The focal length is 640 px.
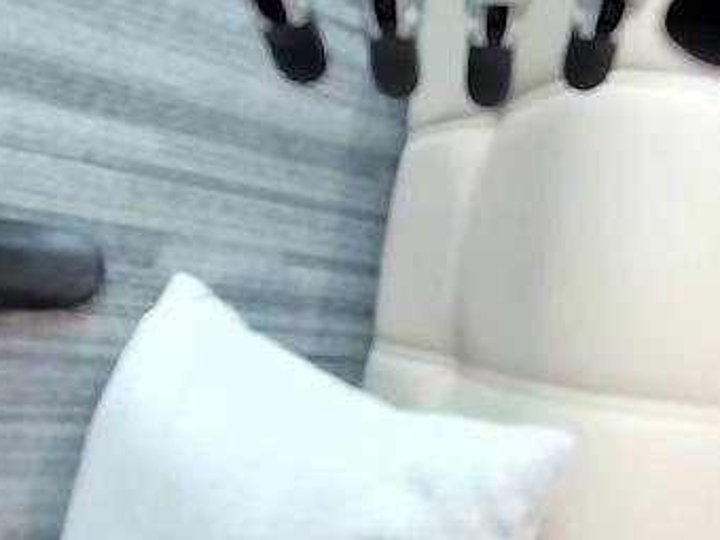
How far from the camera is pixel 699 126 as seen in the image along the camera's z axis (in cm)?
29.8

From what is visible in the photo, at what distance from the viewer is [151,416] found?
1.434ft

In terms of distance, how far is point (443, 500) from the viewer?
0.270 meters

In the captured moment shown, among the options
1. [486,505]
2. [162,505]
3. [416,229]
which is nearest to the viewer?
[486,505]

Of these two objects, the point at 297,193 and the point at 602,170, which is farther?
the point at 297,193

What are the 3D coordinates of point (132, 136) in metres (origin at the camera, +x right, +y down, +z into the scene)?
(-0.182, -0.111, 0.560)

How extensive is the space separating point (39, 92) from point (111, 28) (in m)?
0.074

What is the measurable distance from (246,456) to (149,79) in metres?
0.351

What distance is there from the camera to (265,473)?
1.086 ft

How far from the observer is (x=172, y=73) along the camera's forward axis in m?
0.567

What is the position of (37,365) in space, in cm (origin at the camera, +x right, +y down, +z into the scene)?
(-23.8, 7.0, 54.4)

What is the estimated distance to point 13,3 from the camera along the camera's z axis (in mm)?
527

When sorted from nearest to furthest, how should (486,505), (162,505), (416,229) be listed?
(486,505)
(162,505)
(416,229)

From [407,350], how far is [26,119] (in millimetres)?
340

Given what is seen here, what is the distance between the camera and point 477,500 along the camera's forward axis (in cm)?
26.6

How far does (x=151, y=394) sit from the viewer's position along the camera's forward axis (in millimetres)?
459

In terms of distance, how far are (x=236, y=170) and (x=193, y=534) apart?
333mm

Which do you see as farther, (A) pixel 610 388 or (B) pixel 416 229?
(B) pixel 416 229

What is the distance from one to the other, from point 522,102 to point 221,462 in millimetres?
268

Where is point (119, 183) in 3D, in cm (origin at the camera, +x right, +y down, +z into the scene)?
(-19.0, -7.2, 55.8)

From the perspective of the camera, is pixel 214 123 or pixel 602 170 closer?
pixel 602 170

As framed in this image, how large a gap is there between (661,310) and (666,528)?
0.104 m

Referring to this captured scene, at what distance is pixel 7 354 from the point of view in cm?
53.7
